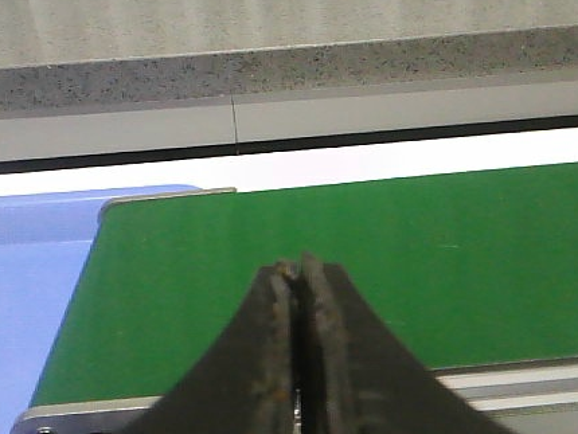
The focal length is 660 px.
1. Find the distance between the point at column 428, row 54 and the green conveyor belt near column 469, row 254.
265 mm
2. The point at column 81, row 288 from the point at column 75, row 96, distance?
269 mm
3. the camera and the green conveyor belt near column 469, row 254 less than 200 mm apart?
no
4. How much distance lies between the point at column 320, row 180 and the point at column 405, row 311, point to point?
248 mm
5. What's the straight distance from the point at column 148, row 109 over to the point at column 183, row 341?
318 mm
6. how far away is the point at column 183, row 341 from the camera in this shot
284 mm
7. In this picture, how far from the camera is the point at column 75, row 96?
542 mm
